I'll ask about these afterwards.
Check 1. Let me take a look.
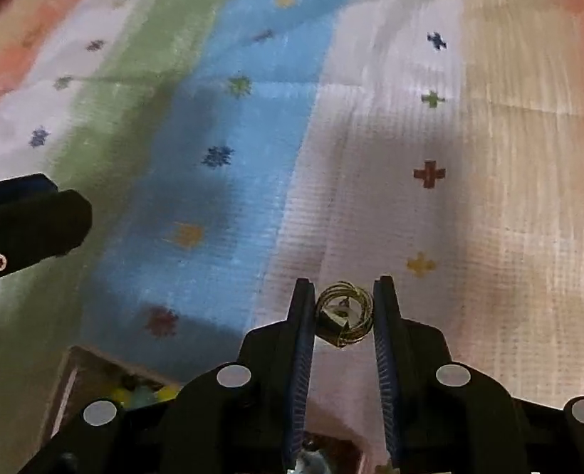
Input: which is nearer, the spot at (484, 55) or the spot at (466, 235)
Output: the spot at (466, 235)
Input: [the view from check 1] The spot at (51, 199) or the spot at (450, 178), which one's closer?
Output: the spot at (51, 199)
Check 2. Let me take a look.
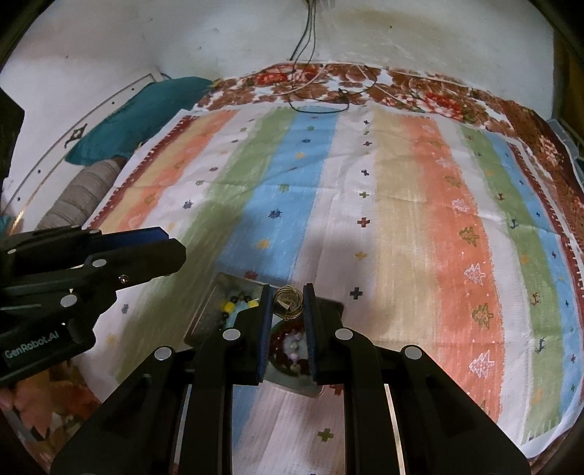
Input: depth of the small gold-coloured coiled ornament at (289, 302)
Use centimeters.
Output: 12.0 cm
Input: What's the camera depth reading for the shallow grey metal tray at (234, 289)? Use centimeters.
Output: 25.7 cm
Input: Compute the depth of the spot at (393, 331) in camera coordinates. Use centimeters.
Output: 22.7 cm
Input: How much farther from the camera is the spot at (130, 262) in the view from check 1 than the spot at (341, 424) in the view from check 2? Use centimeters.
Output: 10.5 cm
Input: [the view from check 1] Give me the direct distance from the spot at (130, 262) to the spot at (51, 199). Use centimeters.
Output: 16.1 cm
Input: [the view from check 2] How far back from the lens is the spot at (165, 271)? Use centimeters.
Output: 10.1 cm
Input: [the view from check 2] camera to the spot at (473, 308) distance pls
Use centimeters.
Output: 21.9 cm
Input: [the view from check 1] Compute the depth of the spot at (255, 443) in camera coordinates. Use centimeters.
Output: 7.2 cm
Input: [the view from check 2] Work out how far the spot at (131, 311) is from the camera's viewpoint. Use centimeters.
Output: 27.5 cm
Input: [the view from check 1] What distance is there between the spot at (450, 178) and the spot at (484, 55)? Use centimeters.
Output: 11.3 cm
